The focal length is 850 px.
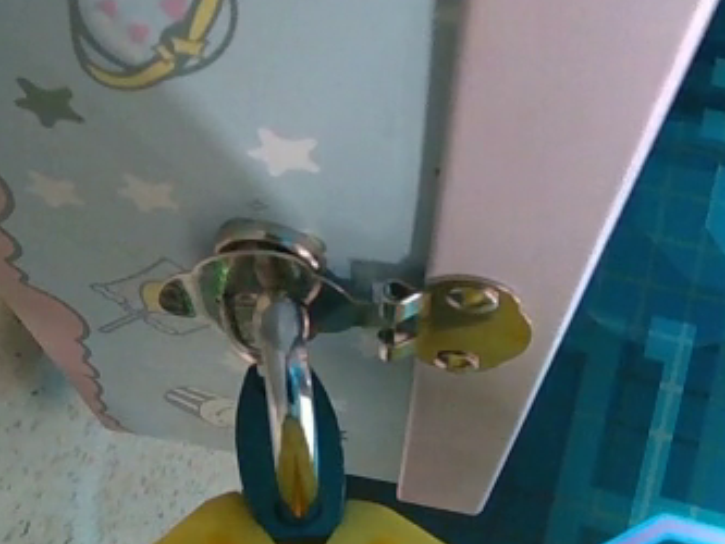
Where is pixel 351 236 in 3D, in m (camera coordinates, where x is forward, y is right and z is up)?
(0.082, -0.001, 0.004)

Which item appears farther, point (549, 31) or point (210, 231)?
point (210, 231)

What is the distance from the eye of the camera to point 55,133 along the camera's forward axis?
0.08 meters

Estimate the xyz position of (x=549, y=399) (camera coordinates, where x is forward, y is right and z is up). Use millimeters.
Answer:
(691, 147, -100)

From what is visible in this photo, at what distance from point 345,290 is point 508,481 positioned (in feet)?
2.07

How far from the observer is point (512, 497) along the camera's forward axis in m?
0.69

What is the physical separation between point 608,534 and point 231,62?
0.68m

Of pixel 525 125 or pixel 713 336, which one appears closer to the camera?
pixel 525 125

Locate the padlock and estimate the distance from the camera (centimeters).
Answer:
(295, 462), 8.3 centimeters

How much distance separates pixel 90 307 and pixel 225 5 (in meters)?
0.06

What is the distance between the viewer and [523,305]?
0.09 m

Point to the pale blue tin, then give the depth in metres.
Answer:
(249, 7), 0.059 metres

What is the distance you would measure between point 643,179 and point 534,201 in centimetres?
66.5

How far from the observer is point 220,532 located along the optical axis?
8.3 centimetres

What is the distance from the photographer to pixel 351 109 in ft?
0.22

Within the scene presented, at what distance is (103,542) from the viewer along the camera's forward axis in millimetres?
215

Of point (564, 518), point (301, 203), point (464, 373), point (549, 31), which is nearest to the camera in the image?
point (549, 31)

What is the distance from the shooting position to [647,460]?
0.68m

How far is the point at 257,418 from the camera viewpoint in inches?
3.53
